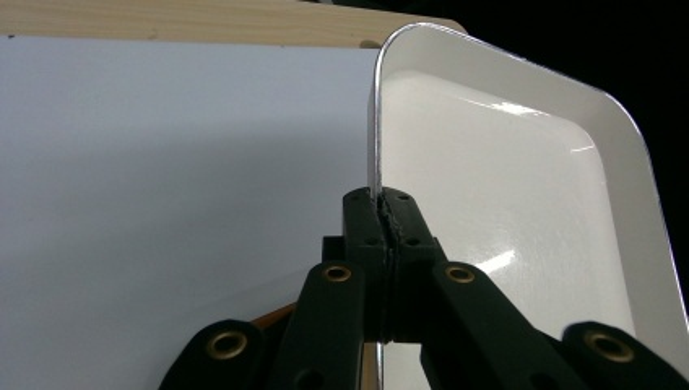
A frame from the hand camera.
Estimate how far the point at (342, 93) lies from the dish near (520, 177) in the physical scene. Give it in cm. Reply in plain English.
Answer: 23.1 cm or so.
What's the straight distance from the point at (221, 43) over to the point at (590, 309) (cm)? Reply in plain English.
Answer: I'd say 35.1 cm.
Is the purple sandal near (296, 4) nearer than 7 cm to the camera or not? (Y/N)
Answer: I don't see the purple sandal anywhere in the frame.
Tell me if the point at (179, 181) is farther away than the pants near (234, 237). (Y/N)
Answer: I can't find the pants in this picture.
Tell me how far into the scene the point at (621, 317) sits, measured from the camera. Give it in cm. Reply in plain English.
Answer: I'd estimate 16.4 cm.
